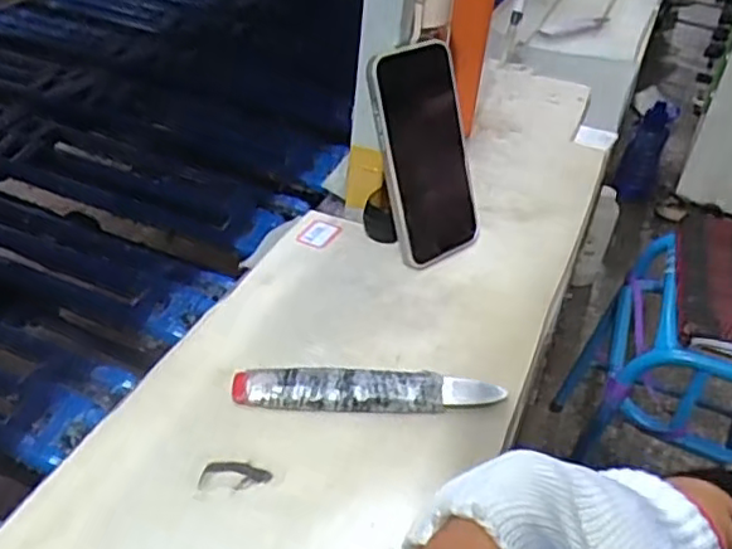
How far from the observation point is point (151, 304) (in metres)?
0.62

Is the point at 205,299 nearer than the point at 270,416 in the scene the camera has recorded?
No

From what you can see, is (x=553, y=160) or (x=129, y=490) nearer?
(x=129, y=490)

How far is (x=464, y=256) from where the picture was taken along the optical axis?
0.58 meters

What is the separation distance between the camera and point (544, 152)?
75.0cm

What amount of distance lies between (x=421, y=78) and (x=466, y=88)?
0.23 metres

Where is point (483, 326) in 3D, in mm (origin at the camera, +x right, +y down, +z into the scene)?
(83, 37, 526)

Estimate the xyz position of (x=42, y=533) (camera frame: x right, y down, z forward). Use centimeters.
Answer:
(-16.1, 12.9, 37.1)

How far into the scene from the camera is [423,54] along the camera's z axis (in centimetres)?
54.6

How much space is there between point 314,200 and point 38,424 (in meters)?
0.37

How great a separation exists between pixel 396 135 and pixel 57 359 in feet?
0.99

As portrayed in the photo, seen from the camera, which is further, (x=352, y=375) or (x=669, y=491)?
(x=352, y=375)

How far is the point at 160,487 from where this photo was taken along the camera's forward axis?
403mm

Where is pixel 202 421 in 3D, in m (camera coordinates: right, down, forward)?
(-0.097, 0.087, 0.442)

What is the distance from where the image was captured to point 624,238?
189.6cm

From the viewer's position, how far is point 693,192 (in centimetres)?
190.6

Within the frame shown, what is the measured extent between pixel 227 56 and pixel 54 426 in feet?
2.17

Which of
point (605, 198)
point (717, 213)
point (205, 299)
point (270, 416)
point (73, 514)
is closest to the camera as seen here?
point (73, 514)

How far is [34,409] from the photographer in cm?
52.4

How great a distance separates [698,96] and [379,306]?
2332 millimetres

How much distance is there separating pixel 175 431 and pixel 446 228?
0.26 metres

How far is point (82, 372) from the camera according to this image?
1.817 feet

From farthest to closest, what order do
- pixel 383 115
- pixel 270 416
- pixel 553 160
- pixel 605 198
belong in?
pixel 605 198
pixel 553 160
pixel 383 115
pixel 270 416
